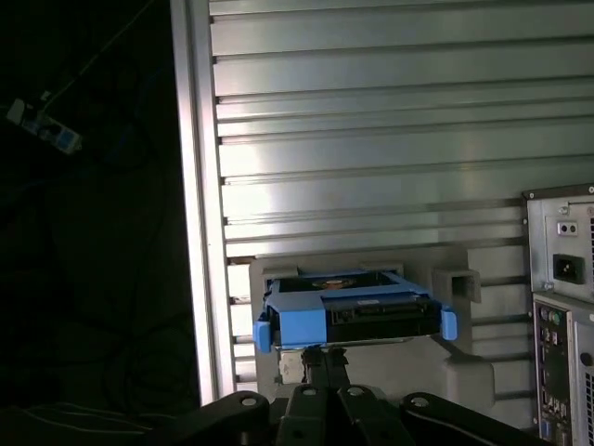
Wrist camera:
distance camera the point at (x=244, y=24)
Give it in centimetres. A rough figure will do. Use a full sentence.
Seen from the camera, the point at (x=244, y=24) lies at a depth of 36 centimeters.
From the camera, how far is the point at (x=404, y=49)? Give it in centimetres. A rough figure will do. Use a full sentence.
The point at (x=404, y=49) appears at a camera distance of 36 centimeters.
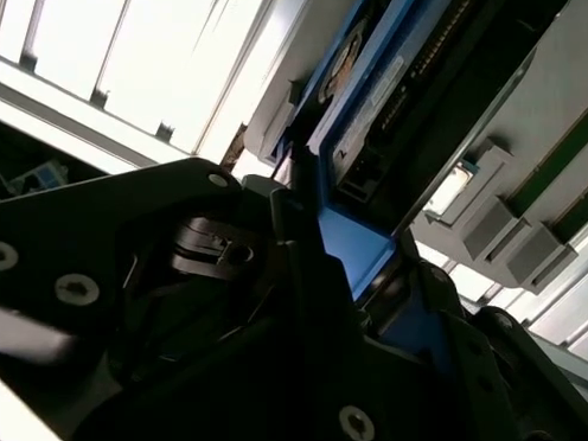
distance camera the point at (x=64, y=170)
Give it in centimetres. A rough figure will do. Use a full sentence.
Seen from the camera, the point at (x=64, y=170) lies at a depth of 116 centimeters.
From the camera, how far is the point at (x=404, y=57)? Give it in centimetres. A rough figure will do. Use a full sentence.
The point at (x=404, y=57) appears at a camera distance of 12 centimeters.
